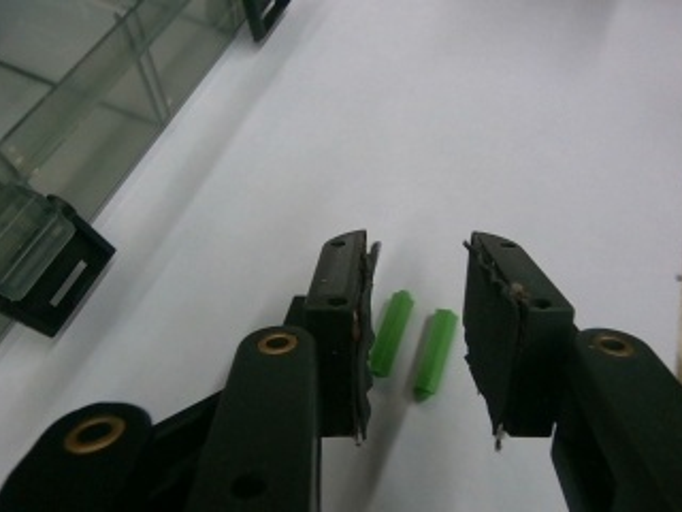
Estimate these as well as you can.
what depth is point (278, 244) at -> 5.5 in
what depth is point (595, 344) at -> 2.7 in
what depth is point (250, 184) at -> 5.8 in
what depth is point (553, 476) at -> 4.6 in
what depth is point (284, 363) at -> 2.6 in
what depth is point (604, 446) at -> 2.2 in
